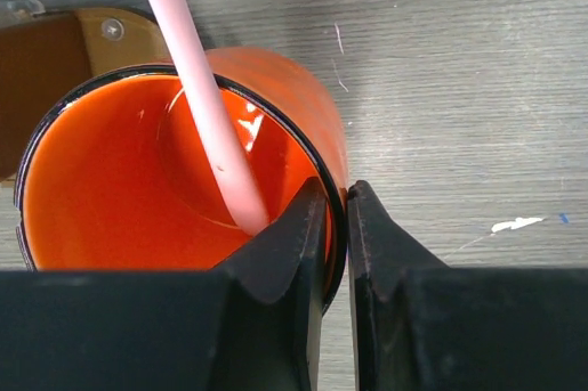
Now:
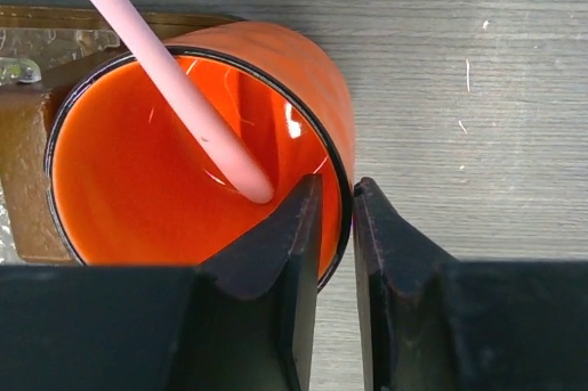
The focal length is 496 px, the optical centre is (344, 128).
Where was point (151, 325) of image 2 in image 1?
on the gripper
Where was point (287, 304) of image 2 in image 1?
on the gripper
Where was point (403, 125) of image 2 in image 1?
hidden
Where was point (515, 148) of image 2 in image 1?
[394, 102]
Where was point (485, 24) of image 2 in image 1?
out of view
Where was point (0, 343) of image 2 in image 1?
on the gripper
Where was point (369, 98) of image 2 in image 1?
hidden
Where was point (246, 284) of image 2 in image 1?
on the gripper
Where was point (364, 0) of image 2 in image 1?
out of view
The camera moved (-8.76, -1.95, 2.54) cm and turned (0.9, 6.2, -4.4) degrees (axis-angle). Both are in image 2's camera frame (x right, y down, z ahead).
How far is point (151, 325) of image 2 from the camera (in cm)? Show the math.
Same point in image 1: it moves with the camera, so can't triangulate
Depth ≈ 3.3 cm
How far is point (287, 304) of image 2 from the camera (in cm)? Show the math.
Same point in image 1: it moves with the camera, so can't triangulate
Depth ≈ 7.5 cm
